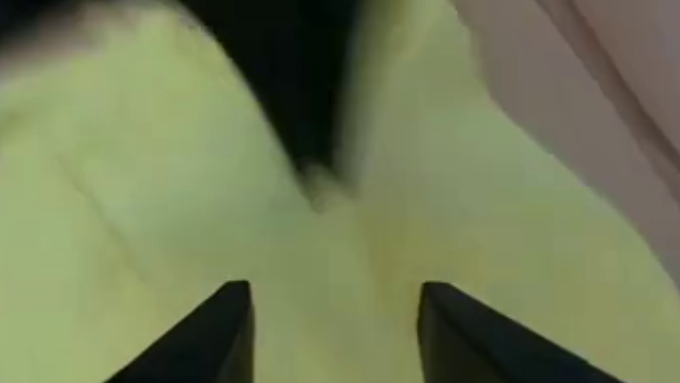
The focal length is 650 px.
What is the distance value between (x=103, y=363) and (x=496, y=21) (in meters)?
0.22

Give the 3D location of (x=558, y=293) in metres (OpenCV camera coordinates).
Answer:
(0.072, 0.034, 0.227)

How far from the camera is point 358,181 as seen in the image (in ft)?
0.89

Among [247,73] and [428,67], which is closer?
[247,73]

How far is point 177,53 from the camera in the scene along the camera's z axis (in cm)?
34.4

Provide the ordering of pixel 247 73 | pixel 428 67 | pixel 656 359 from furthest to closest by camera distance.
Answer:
1. pixel 428 67
2. pixel 656 359
3. pixel 247 73

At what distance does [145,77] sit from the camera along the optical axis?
0.34m

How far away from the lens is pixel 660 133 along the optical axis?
250 mm

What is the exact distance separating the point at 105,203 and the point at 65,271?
0.04 m

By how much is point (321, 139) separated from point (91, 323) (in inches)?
6.32

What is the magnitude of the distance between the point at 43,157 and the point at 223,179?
4.38 inches

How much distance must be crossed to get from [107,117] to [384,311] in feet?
0.61

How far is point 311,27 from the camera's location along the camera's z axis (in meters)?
0.14

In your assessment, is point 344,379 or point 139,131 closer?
point 344,379

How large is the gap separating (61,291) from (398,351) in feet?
0.50

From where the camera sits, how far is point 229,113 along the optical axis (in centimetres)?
31.0

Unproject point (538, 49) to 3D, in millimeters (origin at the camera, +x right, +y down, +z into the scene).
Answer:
(82, -60, 285)

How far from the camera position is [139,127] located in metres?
0.32

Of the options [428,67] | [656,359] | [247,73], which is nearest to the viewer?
[247,73]

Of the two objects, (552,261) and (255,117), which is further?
(255,117)

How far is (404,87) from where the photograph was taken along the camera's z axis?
291 millimetres

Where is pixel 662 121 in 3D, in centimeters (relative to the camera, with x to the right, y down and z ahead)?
(11.7, -2.6, 25.3)

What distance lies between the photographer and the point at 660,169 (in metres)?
0.24
